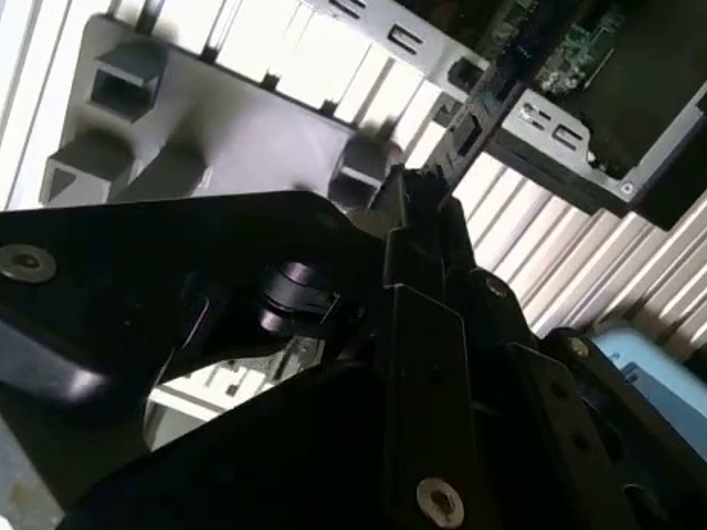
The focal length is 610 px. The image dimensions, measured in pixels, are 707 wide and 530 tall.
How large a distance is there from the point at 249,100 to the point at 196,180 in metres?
0.060

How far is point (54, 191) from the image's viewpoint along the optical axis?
38.2 cm

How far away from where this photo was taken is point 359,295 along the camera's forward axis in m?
0.112

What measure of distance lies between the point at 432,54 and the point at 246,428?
0.162 metres

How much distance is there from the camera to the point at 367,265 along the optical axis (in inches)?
4.40

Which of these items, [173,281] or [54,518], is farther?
[173,281]

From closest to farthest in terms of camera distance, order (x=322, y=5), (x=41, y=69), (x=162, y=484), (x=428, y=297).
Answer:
(x=162, y=484), (x=428, y=297), (x=322, y=5), (x=41, y=69)

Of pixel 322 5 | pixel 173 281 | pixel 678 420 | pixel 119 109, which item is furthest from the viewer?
pixel 678 420

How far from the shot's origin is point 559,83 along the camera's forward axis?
0.356 meters

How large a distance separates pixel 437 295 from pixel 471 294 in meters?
0.017

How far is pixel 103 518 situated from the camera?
57 millimetres

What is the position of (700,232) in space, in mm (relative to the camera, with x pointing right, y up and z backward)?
(250, 23, -414)

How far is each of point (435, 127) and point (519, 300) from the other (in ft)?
0.497

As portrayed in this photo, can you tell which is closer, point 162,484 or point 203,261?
point 162,484

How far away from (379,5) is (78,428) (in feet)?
0.541

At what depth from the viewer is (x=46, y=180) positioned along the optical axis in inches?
14.46

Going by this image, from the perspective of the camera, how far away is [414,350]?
84 mm

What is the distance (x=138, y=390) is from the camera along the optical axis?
70mm

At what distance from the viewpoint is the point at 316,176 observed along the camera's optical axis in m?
0.401

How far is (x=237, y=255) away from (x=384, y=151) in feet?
1.000

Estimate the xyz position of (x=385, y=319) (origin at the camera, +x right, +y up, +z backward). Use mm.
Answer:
(5, -8, -92)

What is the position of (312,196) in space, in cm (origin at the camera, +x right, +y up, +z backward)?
(-0.8, 1.3, -11.7)

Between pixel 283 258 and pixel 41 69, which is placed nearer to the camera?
pixel 283 258
